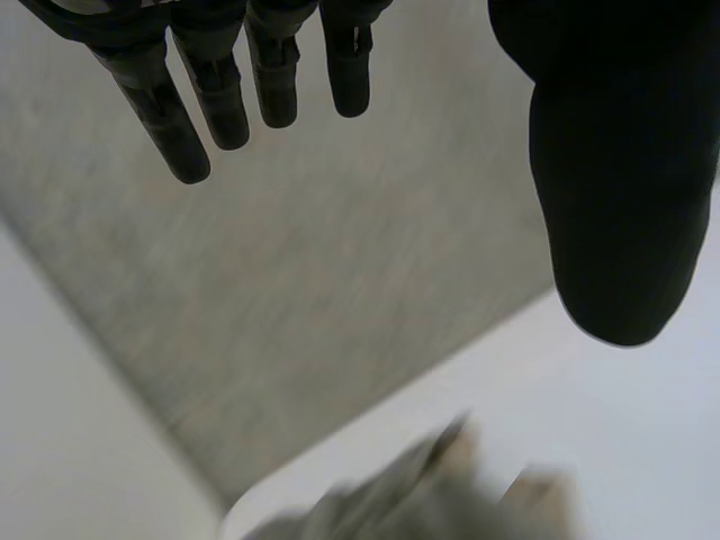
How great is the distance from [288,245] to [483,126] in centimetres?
31.6

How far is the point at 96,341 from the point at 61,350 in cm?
5.0

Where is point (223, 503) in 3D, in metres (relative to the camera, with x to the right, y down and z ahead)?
(-0.196, 0.327, 0.624)

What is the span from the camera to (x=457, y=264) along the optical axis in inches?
24.88

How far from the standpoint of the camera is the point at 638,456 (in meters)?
0.327

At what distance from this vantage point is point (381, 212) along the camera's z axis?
1.990ft

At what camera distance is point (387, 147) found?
0.598m

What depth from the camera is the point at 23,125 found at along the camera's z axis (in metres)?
0.532

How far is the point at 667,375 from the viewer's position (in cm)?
37.9

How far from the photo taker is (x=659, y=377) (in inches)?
15.04

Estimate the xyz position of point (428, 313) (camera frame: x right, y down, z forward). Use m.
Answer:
(0.096, 0.057, 0.634)

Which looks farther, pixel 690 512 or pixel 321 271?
pixel 321 271

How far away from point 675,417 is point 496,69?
480 millimetres

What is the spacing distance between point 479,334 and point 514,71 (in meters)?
0.375

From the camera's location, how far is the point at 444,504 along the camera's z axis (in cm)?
29.3

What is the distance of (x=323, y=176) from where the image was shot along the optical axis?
1.934 feet

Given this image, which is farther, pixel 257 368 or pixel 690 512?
pixel 257 368

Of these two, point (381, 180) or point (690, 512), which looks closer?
point (690, 512)

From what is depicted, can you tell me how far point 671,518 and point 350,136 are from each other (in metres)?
0.505

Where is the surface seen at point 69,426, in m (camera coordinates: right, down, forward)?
(-0.320, 0.168, 0.479)

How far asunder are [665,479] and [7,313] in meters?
0.648
